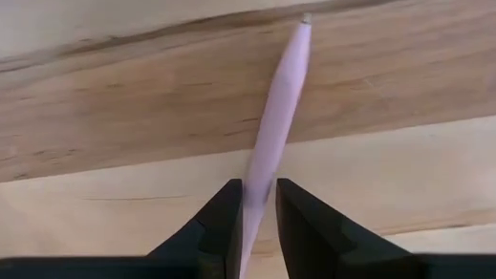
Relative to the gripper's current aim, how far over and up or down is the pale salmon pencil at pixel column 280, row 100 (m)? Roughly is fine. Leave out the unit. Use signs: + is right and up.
(0.00, 0.03)

